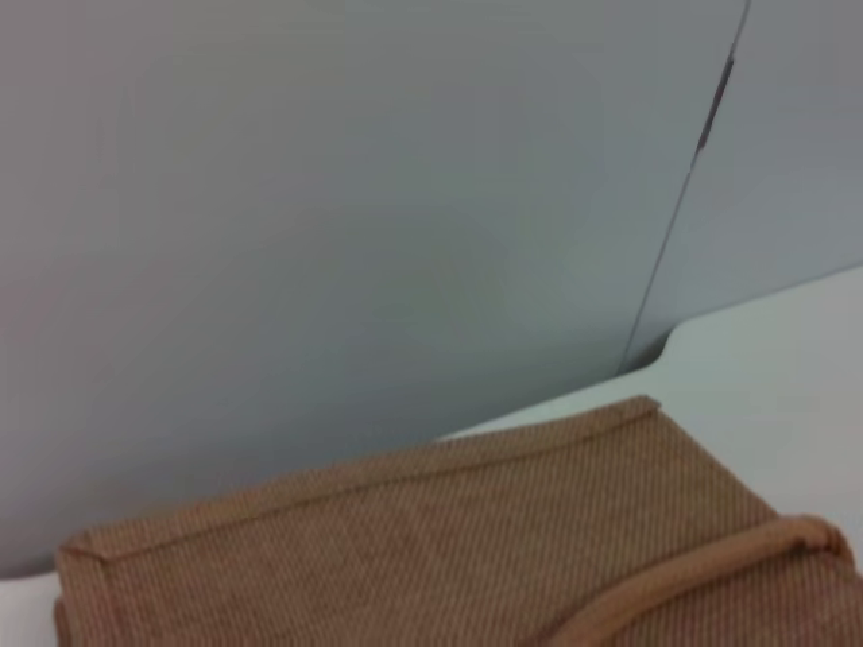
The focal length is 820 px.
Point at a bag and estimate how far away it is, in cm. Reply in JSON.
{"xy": [445, 539], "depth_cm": 29.4}
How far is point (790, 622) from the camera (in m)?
0.285
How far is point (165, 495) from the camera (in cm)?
33.0
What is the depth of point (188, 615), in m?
0.254
